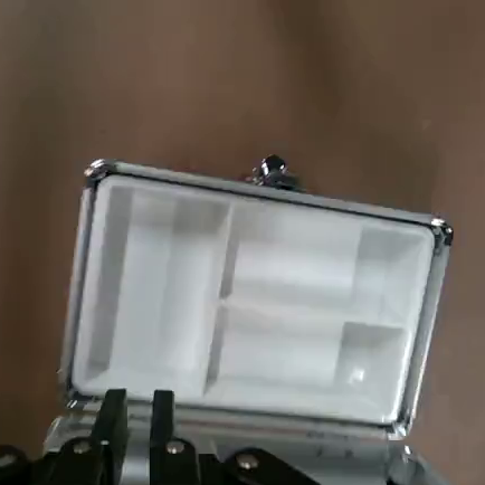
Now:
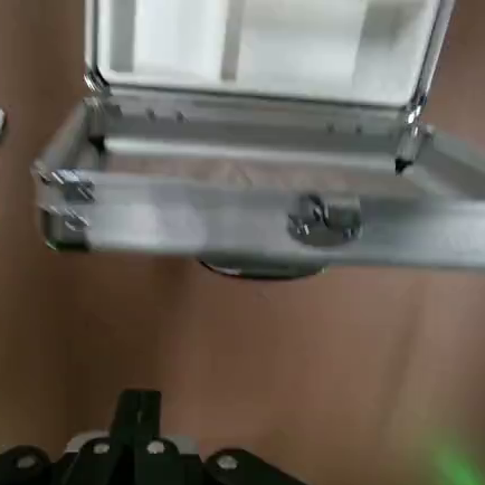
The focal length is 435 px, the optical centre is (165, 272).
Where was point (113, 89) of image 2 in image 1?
[86, 405]
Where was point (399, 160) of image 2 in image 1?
[391, 482]
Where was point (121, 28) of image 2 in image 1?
[100, 334]
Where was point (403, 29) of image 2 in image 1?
[382, 345]
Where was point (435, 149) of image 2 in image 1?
out of view
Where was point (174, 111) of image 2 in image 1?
hidden
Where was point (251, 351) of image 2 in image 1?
out of view
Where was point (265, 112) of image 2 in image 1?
[249, 430]
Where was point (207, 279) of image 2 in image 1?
out of view
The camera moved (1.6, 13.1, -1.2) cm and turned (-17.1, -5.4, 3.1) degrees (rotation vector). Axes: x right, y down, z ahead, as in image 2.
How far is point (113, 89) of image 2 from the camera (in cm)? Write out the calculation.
In image 1: (86, 405)
Lens distortion: small
With the camera's turn undone = (86, 405) rotated by (17.1, 5.4, -3.1) degrees = (134, 273)
Disparity in y = 273 − 89 = 184 px
Pixels from centre = 273 − 272 = 1 px
Depth = (focal length × move down − pixels from centre × move ahead) ÷ disparity = (435 × 13.1 − 1 × (-1.2)) ÷ 184 = (5698.5 − (-1.2)) ÷ 184 = 5699.7 ÷ 184 = 31.0 cm
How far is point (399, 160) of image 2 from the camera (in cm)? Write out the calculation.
In image 1: (391, 482)
Lens distortion: small
With the camera's turn undone = (391, 482) rotated by (17.1, 5.4, -3.1) degrees = (430, 332)
Disparity in y = 332 − 160 = 172 px
Pixels from centre = 332 − 272 = 60 px
Depth = (focal length × move down − pixels from centre × move ahead) ÷ disparity = (435 × 13.1 − 60 × (-1.2)) ÷ 172 = (5698.5 − (-72)) ÷ 172 = 5770.5 ÷ 172 = 33.5 cm
